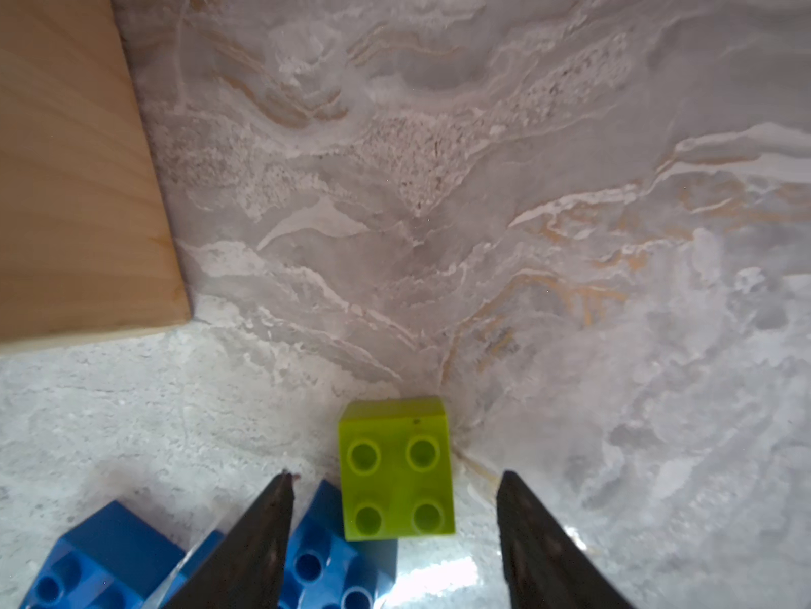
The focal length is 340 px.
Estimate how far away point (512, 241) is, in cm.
11.5
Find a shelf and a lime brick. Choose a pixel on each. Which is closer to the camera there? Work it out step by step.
Shelf: pixel (24, 175), depth ≈ 7.1 cm
Lime brick: pixel (395, 474), depth ≈ 9.7 cm
Comparison: 7.1 < 9.7
Closer to the camera: shelf
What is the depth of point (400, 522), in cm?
9.7
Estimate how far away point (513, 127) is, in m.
0.115
